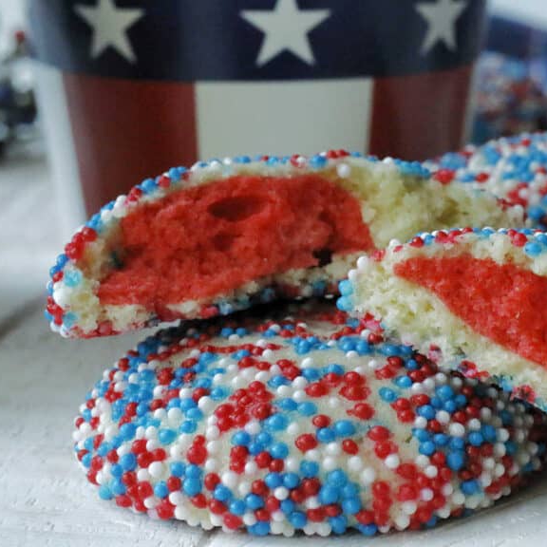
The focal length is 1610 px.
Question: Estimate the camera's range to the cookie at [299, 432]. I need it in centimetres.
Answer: The depth is 19.2 centimetres.

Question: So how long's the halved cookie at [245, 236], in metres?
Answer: About 0.059 metres.

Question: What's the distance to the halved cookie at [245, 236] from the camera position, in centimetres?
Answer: Estimated at 21.1 centimetres.

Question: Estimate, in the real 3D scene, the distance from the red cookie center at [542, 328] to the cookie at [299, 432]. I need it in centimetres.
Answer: Approximately 3.2 centimetres.

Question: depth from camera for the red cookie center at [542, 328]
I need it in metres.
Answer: 0.196 metres.

